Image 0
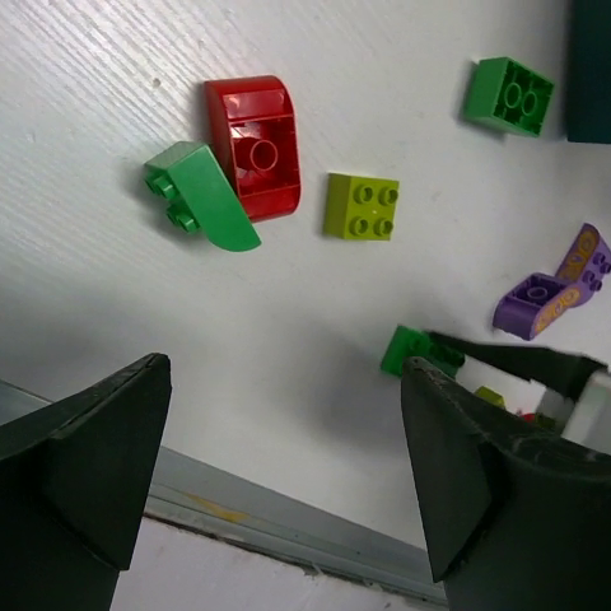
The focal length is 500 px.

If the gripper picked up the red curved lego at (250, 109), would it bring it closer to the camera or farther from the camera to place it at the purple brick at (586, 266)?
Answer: Farther
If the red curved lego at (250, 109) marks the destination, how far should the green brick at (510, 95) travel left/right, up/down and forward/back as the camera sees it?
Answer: 14.0 cm to the left, then 3.9 cm down, then 7.7 cm back
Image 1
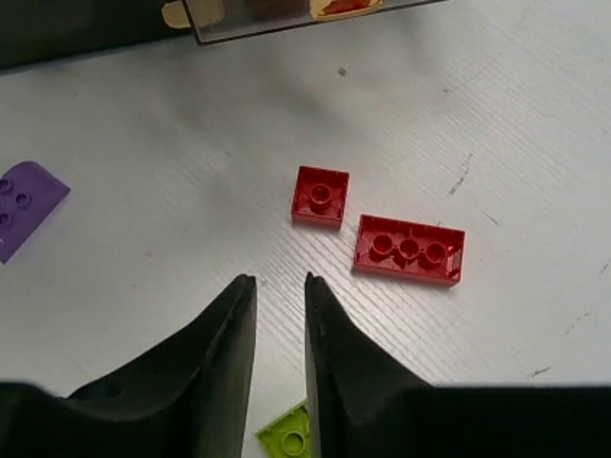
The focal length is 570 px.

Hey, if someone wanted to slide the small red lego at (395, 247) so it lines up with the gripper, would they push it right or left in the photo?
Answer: Left
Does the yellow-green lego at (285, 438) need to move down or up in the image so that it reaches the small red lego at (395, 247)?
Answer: Up
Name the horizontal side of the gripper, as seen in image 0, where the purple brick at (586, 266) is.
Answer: Right
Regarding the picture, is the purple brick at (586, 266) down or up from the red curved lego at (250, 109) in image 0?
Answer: Down
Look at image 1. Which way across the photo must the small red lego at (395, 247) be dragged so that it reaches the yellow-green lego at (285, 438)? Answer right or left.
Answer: Left
